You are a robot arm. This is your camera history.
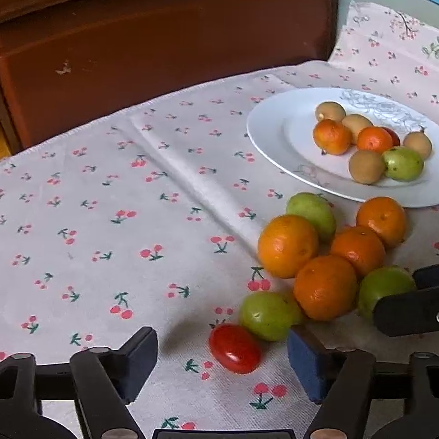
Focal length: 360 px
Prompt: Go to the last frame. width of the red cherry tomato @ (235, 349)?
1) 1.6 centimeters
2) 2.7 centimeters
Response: 2

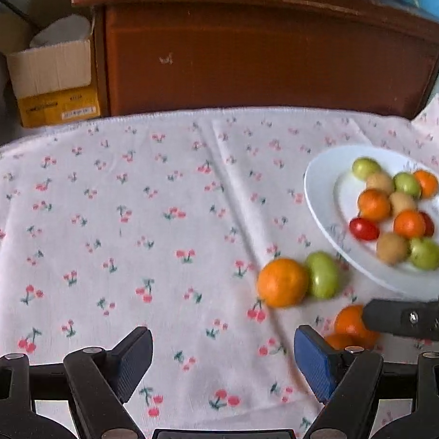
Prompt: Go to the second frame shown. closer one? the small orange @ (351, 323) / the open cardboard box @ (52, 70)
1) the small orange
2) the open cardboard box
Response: 1

